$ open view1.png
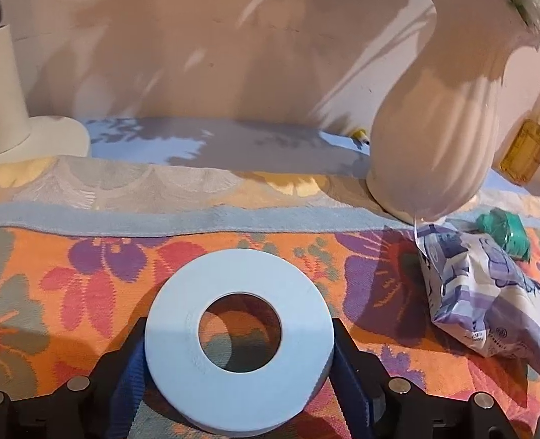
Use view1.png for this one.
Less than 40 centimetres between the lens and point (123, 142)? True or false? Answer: True
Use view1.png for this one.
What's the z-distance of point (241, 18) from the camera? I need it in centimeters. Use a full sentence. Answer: Point (241, 18) lies at roughly 21.8 centimetres from the camera.
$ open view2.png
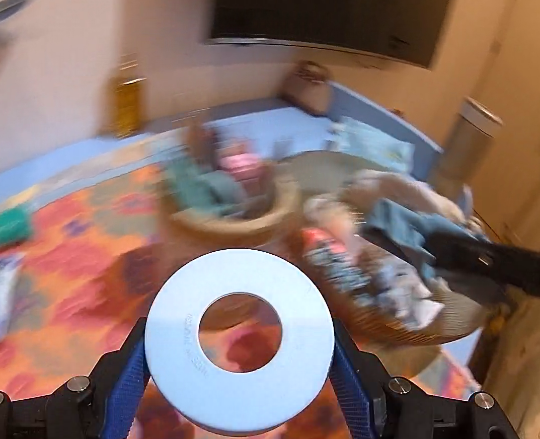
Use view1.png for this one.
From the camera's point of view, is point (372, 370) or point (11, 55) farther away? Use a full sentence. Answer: When point (11, 55) and point (372, 370) are compared by camera distance, the farther is point (11, 55).
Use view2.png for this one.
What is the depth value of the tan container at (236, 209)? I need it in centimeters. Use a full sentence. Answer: Along the camera's viewing axis, the tan container at (236, 209) is 19.9 centimetres out.
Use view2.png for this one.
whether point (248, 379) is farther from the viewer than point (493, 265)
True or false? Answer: False
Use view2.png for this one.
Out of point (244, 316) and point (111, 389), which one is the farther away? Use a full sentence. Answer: Between point (244, 316) and point (111, 389), the object deeper in the scene is point (244, 316).
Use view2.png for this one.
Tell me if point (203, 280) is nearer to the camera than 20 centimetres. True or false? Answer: True
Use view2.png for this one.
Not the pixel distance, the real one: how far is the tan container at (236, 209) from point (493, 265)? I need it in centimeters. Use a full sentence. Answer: distance from the tan container at (236, 209) to point (493, 265) is roughly 15.7 centimetres
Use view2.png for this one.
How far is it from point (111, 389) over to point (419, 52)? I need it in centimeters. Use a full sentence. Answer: From point (111, 389) to point (419, 52) it is 107.3 centimetres.
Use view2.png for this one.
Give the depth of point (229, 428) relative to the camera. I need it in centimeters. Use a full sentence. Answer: From the lens, point (229, 428) is about 7.4 centimetres away.
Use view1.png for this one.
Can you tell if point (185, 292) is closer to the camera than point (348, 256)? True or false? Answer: True
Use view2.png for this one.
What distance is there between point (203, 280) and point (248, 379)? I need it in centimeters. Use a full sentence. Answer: Point (203, 280) and point (248, 379) sit about 3.9 centimetres from each other.
